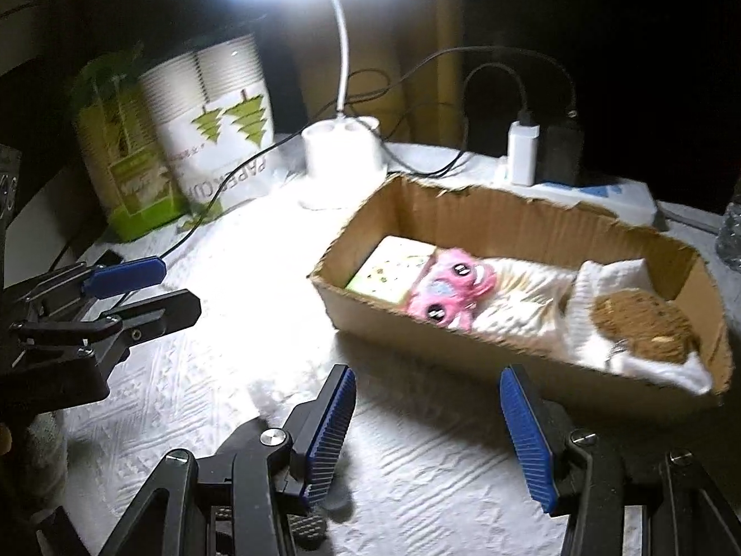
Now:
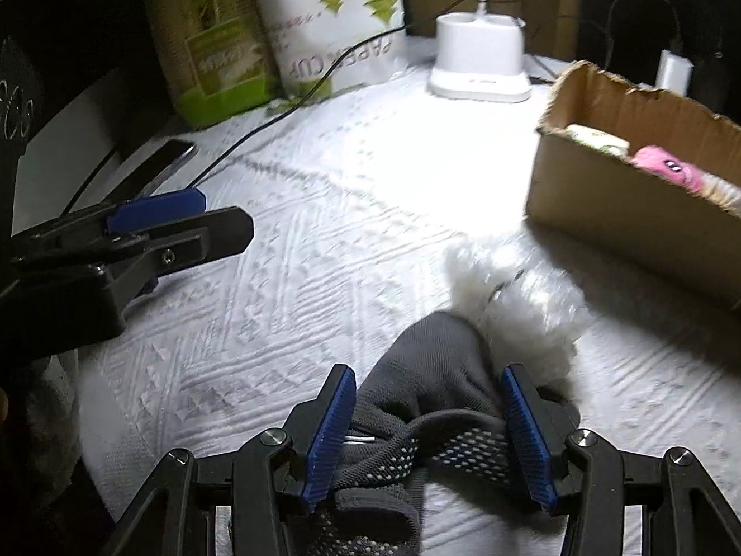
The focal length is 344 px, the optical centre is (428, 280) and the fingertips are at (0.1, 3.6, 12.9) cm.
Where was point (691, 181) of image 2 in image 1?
[481, 281]
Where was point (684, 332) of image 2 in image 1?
[461, 423]
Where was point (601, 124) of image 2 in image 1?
[422, 226]
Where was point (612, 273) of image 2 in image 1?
[400, 375]
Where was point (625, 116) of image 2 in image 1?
[443, 215]
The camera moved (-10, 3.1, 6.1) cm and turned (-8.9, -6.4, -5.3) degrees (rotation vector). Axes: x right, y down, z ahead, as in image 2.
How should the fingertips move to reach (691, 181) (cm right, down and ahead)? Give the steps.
In image 1: (481, 281)
Lens distortion: too large to triangulate
Estimated depth ~ 16.0 cm
Right of the camera ~ 16.2 cm
Down from the camera ~ -6.1 cm
From the fingertips = (right, down, depth) - fingertips = (16.2, -6.1, 16.0) - (0.1, 3.6, 12.9) = (16.1, -9.7, 3.1) cm
Between the fingers? no
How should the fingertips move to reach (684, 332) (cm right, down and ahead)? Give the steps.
In image 1: (461, 423)
Lens distortion: too large to triangulate
Estimated depth ~ 14.6 cm
Right of the camera ~ 13.8 cm
Down from the camera ~ 2.8 cm
From the fingertips = (right, down, depth) - fingertips = (13.8, 2.8, 14.6) - (0.1, 3.6, 12.9) = (13.7, -0.8, 1.7) cm
Between the fingers? no
